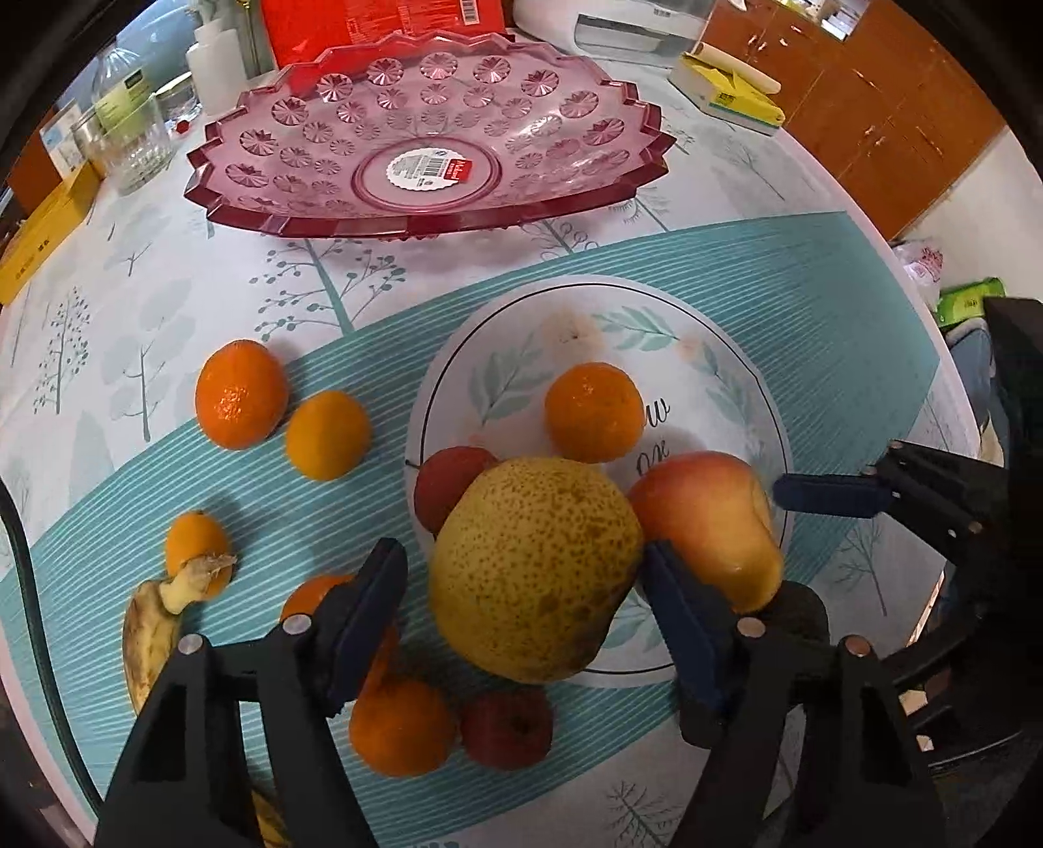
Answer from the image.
Find the speckled yellow-brown pear in the camera frame (x forward, y left, z up) and report its coordinates in centimetres. 9.1, -0.4, -3.0
Roughly where is the small orange mandarin relative to the camera, in centimetres? Use x forward, y left, z up for the axes and give x, y, z. 14.3, -2.7, 1.1
